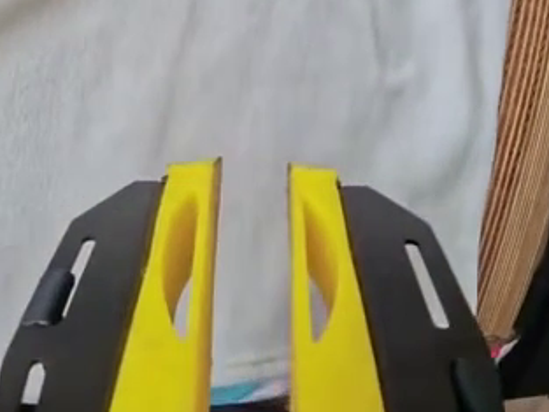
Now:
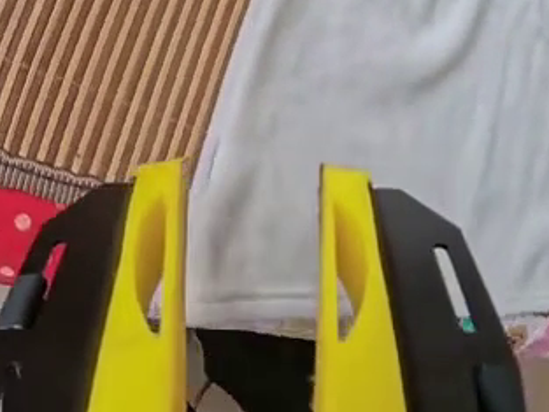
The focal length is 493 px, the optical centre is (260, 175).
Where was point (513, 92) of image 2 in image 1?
[221, 32]
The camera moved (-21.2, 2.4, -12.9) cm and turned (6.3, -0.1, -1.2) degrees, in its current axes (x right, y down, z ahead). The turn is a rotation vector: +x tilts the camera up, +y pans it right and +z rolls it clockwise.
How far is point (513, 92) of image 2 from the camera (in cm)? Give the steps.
Same point in image 1: (221, 32)
Lens distortion: too large to triangulate
Depth by eye ~ 35.2 cm
